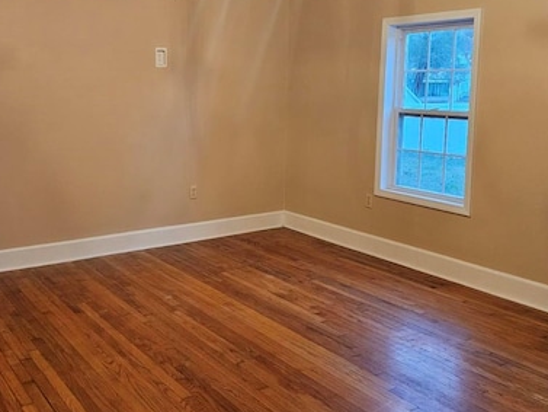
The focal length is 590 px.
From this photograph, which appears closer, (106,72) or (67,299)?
(67,299)

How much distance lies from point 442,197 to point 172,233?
2213mm

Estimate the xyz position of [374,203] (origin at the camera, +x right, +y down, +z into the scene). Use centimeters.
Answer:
(80, -3, 481)

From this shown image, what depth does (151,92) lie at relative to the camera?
4.70 m

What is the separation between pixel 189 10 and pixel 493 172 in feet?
8.83

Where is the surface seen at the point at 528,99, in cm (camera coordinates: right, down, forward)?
(157, -66, 371)

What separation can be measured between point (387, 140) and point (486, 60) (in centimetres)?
104

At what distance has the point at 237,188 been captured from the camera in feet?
17.7

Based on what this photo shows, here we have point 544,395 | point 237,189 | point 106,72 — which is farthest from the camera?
point 237,189

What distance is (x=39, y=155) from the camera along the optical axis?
4222mm

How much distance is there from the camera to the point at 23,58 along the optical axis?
13.3ft

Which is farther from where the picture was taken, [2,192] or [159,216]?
[159,216]

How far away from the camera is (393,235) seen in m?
4.70

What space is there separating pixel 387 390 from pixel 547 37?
7.57 feet

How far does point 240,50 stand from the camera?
5167 millimetres

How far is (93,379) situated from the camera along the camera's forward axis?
2.71 m

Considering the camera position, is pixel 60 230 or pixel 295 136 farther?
pixel 295 136

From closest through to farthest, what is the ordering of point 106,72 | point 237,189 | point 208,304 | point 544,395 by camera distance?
point 544,395 → point 208,304 → point 106,72 → point 237,189

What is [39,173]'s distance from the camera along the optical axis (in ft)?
13.9

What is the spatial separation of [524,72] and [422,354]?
1868 mm

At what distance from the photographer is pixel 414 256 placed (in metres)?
4.54

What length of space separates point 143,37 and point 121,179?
1.16m

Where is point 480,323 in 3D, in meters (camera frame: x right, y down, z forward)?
(1.18, 0.67, 3.54)
